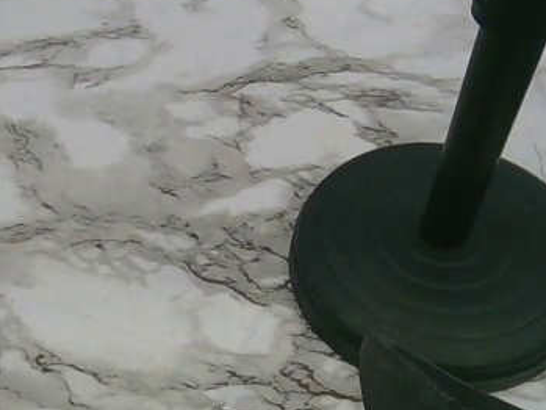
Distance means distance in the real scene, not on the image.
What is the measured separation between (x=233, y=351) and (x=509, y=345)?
93mm

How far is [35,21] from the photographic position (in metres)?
0.369

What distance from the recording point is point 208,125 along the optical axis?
30.3cm

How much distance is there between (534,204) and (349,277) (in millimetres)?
79

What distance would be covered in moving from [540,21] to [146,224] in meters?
0.166

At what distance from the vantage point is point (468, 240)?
0.231 metres

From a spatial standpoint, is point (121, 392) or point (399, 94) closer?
point (121, 392)

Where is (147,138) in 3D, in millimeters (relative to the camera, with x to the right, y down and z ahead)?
(-61, -32, 298)

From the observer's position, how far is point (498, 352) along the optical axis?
0.207 meters

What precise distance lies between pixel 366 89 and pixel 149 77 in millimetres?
113

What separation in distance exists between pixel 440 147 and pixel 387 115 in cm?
4.5

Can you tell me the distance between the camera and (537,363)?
209 mm

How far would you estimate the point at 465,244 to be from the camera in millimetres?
229

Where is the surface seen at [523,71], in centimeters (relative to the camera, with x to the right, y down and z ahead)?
(6.4, -3.4, 17.0)

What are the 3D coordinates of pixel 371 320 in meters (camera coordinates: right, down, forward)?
(0.034, 0.040, 0.213)

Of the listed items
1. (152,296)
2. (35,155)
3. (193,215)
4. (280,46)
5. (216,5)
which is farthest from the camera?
(216,5)

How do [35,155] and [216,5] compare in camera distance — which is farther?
[216,5]

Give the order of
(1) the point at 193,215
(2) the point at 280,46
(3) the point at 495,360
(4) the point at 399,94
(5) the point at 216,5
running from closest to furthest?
(3) the point at 495,360, (1) the point at 193,215, (4) the point at 399,94, (2) the point at 280,46, (5) the point at 216,5

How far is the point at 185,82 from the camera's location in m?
0.326

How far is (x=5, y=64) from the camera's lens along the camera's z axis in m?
0.341

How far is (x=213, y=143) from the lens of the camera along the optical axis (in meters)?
0.295

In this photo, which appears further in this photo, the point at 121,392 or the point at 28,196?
the point at 28,196

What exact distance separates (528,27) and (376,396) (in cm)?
9.5
